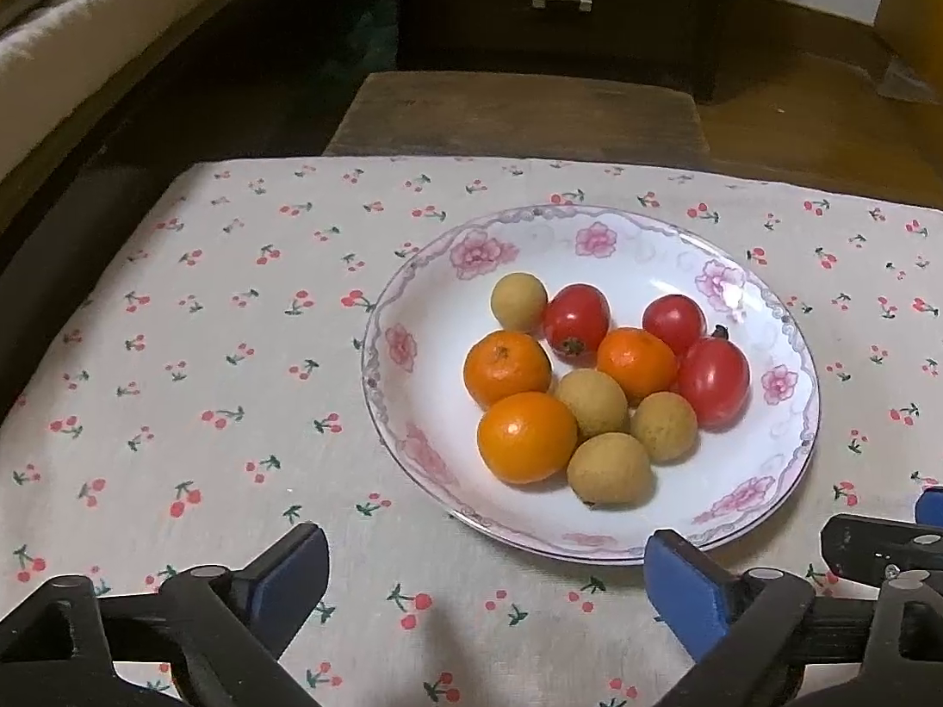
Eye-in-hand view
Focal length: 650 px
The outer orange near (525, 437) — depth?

Close to 226 mm.

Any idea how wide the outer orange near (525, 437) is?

That'd be about 36 mm.

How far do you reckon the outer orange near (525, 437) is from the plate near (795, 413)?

roughly 113 mm

